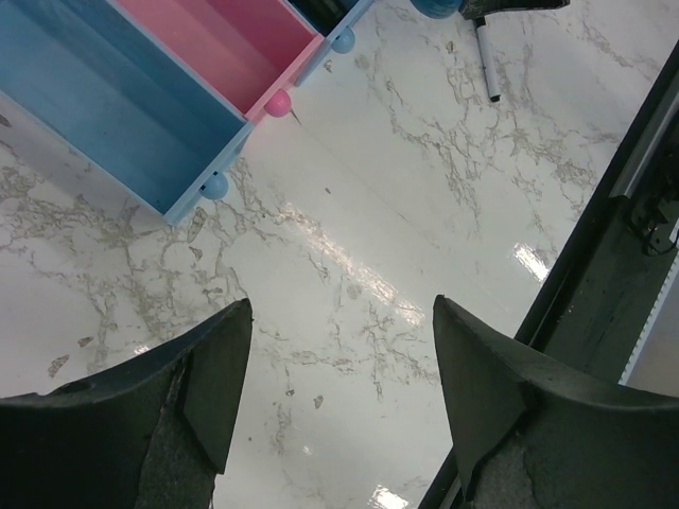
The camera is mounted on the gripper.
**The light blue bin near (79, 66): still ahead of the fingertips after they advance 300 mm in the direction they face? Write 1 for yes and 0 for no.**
0

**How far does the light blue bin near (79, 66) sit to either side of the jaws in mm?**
left: 173

